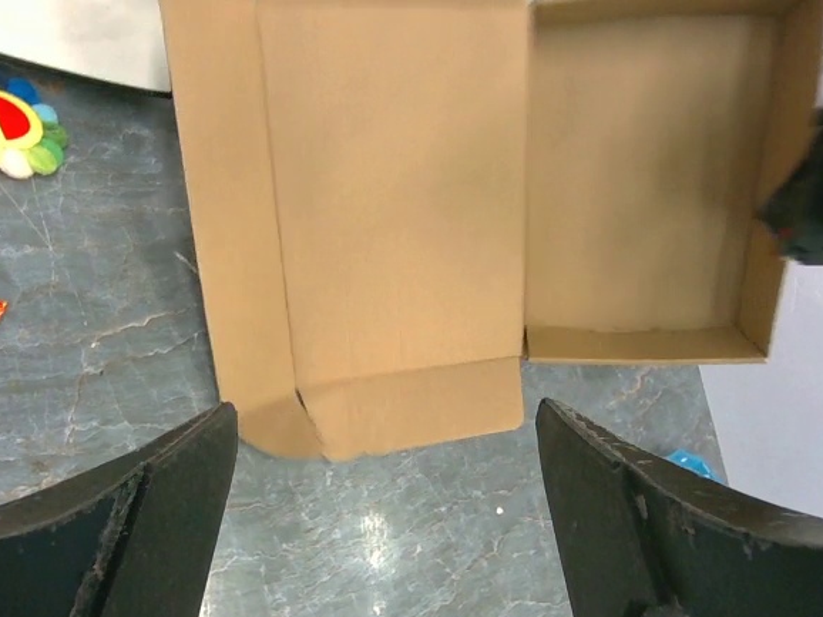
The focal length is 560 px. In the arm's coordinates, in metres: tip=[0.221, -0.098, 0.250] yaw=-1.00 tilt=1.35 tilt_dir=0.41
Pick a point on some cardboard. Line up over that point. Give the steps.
Cardboard: pixel (430, 181)
Where the gripper would land: (152, 511)
Offset right in the image ≈ 0.113 m
Offset up in the image ≈ 0.210 m
Image right, in the arm's axes = (cos(yaw), sin(yaw)) = (cos(-1.00), sin(-1.00)) = (0.540, -0.841)
Image up, in the arm's axes = (-sin(yaw), cos(yaw)) = (0.841, 0.540)
Move = offset right × image right + offset up × image up = 0.113 × (0.540, -0.841) + 0.210 × (0.841, 0.540) = (0.238, 0.018) m
Goal = tip + move = (0.221, -0.098) + (0.238, 0.018) = (0.459, -0.080) m
Length of the move = √(0.238² + 0.018²) = 0.239 m
Lined up already (within 0.02 m)? 0.239 ≥ 0.02, so no
